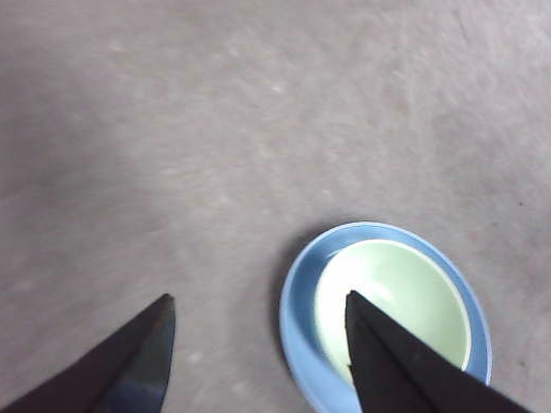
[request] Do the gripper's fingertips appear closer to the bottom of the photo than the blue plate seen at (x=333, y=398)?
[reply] No
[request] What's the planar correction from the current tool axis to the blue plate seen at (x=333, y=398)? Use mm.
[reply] right 59; down 238
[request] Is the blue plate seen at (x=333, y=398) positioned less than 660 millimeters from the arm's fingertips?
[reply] Yes
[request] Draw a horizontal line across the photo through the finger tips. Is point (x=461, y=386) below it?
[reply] Yes
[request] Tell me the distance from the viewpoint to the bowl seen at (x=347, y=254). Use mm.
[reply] 419
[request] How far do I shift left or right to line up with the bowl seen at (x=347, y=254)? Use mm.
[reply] right 73
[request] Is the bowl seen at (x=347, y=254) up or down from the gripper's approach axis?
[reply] down
